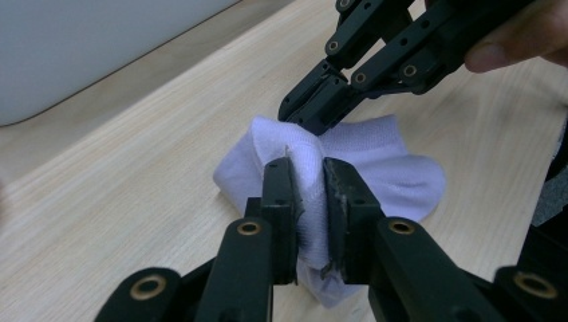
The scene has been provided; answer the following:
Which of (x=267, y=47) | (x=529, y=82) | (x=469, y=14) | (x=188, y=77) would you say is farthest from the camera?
(x=529, y=82)

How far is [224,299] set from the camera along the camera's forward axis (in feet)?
0.158

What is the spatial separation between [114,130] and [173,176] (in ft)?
0.157

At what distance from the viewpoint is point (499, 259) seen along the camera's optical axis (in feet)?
0.532

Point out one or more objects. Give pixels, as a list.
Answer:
- sock (375,161)

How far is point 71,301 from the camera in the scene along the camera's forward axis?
12.5 cm

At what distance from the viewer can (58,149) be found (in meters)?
0.160

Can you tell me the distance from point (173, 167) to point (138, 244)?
0.147 ft

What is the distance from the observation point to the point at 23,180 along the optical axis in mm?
149

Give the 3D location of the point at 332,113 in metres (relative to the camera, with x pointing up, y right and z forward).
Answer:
(0.025, 0.026, 0.153)

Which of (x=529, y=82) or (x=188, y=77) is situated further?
(x=529, y=82)

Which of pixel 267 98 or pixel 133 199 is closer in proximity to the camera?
pixel 133 199

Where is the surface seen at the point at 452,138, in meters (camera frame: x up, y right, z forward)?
(0.016, 0.119, 0.204)

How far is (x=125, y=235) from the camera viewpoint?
0.142 meters

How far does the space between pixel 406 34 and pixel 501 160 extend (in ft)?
0.443

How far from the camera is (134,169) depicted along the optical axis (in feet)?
0.524

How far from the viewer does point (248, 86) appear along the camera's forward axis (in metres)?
0.203

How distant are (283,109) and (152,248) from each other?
0.099 m
